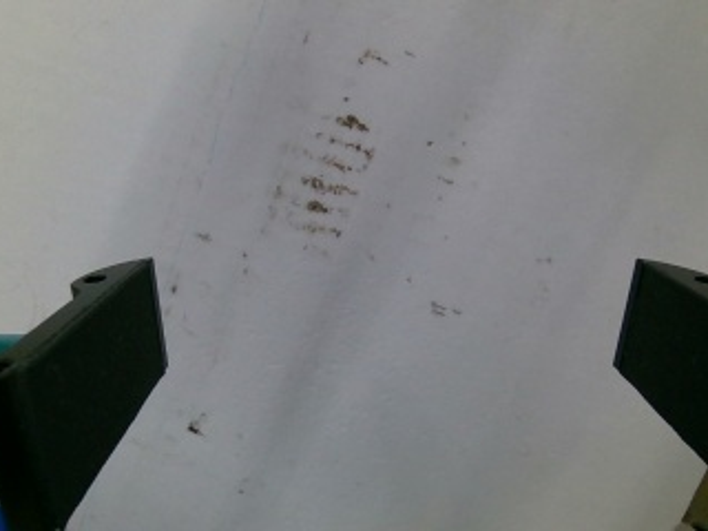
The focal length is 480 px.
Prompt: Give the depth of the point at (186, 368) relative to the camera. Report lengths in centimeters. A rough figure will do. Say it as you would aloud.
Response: Twenty-five centimetres.

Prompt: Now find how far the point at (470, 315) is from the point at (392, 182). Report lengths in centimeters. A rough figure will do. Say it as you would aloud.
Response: Eight centimetres.

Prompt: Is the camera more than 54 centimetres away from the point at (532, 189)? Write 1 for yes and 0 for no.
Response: 0

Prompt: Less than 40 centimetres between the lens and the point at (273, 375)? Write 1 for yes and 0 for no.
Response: 1

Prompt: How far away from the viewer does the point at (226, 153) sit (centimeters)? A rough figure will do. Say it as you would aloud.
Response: Twenty-four centimetres.

